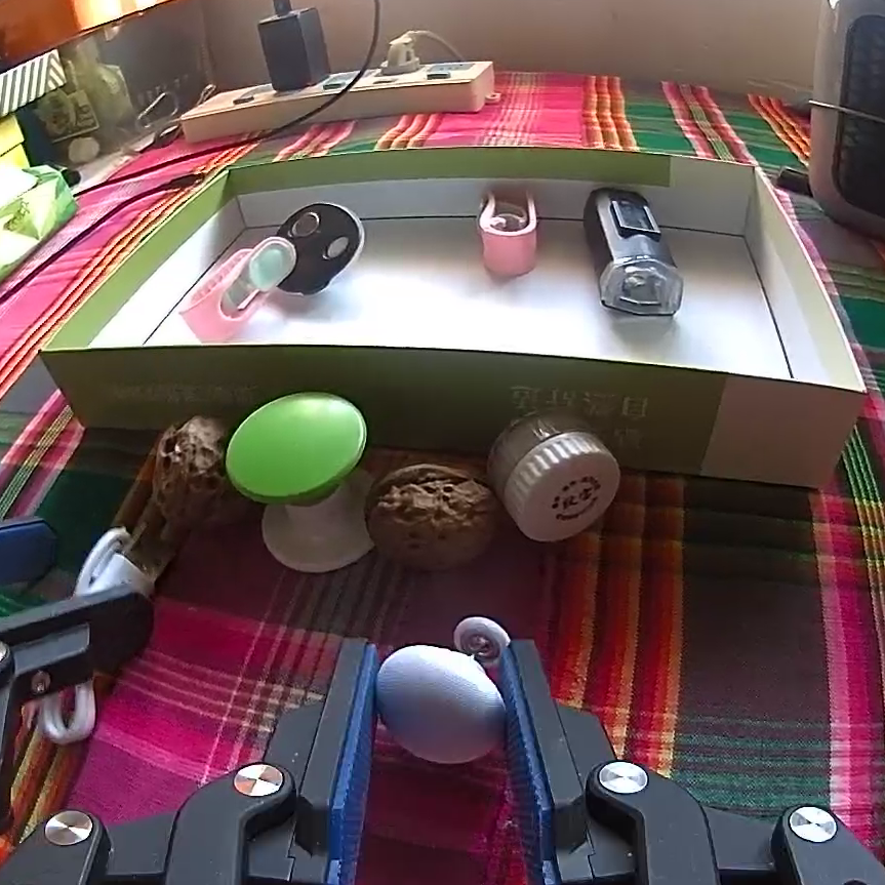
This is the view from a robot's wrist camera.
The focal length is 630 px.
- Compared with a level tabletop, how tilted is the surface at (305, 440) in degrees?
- Approximately 2°.
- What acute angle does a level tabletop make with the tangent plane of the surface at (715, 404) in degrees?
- Approximately 89°.
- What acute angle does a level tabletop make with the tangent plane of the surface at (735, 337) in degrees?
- Approximately 1°.
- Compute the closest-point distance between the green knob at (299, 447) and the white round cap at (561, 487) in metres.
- Approximately 0.031 meters.
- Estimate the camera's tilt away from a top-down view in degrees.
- Approximately 45°.
